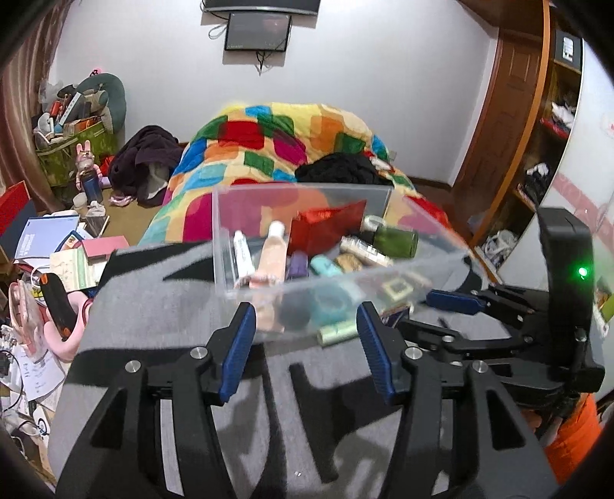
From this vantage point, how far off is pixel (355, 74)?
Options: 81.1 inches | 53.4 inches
53.4 inches
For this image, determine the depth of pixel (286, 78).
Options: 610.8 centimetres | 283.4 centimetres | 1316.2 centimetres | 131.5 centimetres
131.5 centimetres
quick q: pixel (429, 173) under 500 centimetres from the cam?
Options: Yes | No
Yes
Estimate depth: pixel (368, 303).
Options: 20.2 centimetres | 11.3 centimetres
11.3 centimetres
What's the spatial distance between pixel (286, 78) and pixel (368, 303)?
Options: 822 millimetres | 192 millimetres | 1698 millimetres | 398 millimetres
1698 millimetres
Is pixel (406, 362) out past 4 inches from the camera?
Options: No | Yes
No
